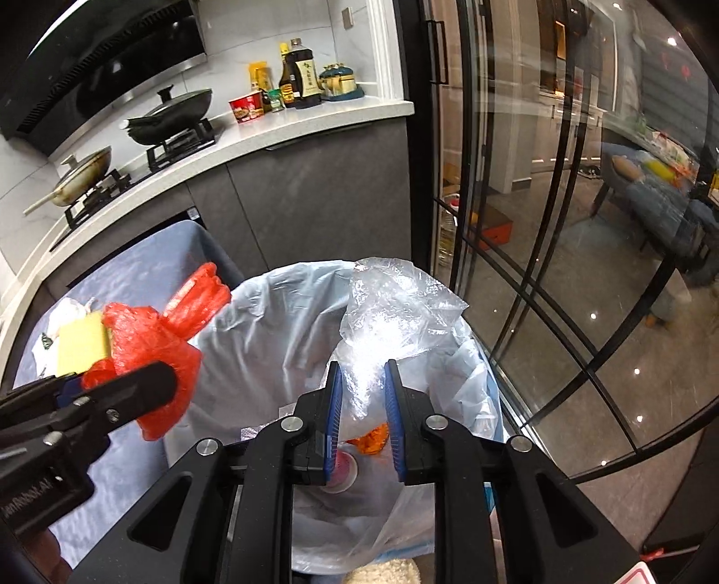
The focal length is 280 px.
the surface at column 184, row 153 distance from lens: 603 millimetres
bin (x, y): column 278, row 323
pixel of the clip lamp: not visible
3D dist the kitchen counter at column 313, row 121 to the surface at column 224, row 158: 239 millimetres
